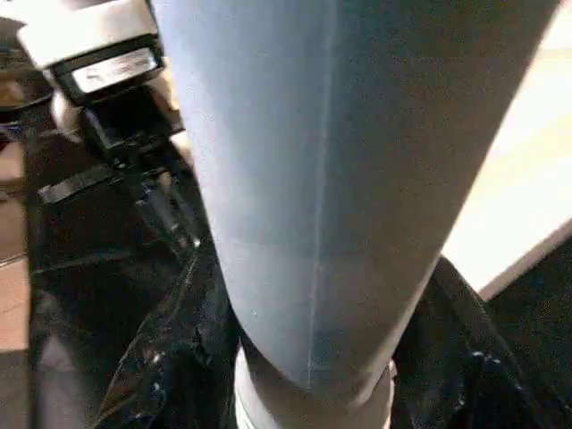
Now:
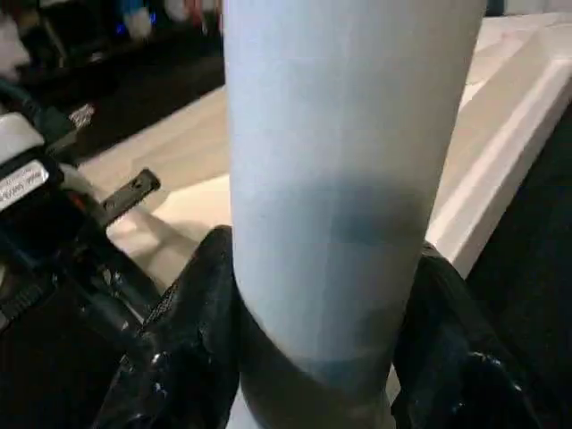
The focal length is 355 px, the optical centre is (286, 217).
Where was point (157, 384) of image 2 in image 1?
on the gripper
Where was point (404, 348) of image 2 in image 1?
on the gripper
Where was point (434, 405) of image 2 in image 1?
on the gripper
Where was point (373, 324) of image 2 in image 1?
on the gripper
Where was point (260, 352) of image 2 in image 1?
on the gripper
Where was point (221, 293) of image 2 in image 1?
on the gripper
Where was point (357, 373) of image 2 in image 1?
on the gripper
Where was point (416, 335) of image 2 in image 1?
on the gripper
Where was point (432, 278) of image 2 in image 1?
on the gripper
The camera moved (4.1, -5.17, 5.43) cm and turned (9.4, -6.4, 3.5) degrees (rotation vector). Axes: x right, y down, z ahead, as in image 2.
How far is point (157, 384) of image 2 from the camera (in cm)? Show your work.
Same point in image 1: it moves with the camera, so can't triangulate
Estimated depth ≈ 5.0 cm
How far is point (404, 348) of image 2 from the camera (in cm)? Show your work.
Same point in image 1: it moves with the camera, so can't triangulate
Estimated depth ≈ 7.3 cm
